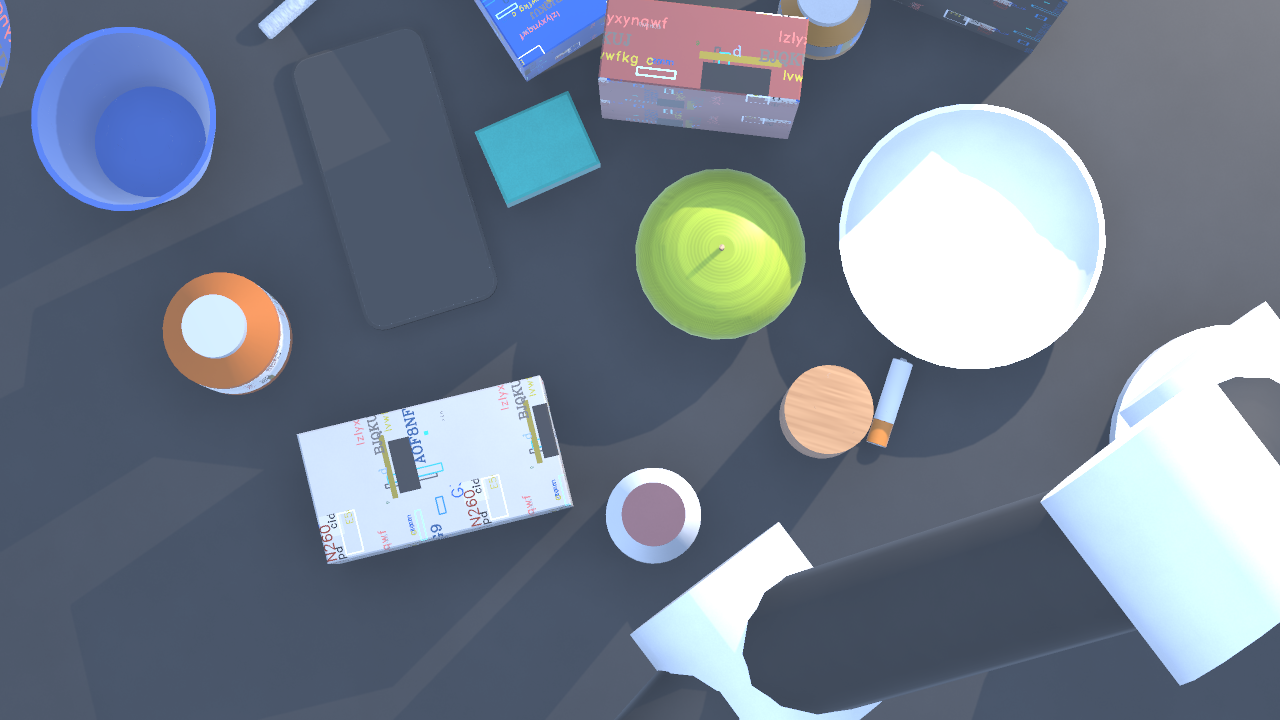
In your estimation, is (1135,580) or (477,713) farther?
(477,713)

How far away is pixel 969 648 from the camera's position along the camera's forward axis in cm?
188.4

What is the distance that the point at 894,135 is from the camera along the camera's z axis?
2133 mm

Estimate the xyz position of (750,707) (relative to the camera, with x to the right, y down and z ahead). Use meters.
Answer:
(0.051, 0.161, 2.006)

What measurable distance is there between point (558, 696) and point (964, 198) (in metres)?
0.322

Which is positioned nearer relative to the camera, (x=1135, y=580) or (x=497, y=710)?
(x=1135, y=580)

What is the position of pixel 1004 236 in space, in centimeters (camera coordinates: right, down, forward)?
(18.3, -6.2, 217.1)

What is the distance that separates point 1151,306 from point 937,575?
1.108 ft

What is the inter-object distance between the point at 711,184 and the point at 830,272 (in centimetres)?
9.7

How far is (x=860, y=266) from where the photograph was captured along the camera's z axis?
2.149 meters

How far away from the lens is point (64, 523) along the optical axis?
7.115ft

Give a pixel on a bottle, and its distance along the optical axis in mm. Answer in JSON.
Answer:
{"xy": [653, 515], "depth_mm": 2025}

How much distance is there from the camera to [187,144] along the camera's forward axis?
2174mm

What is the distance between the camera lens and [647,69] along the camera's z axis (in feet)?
6.575

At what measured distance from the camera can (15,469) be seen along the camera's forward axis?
85.43 inches

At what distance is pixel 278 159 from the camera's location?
85.73 inches

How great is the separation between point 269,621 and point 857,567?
361 mm

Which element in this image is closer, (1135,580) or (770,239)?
(1135,580)
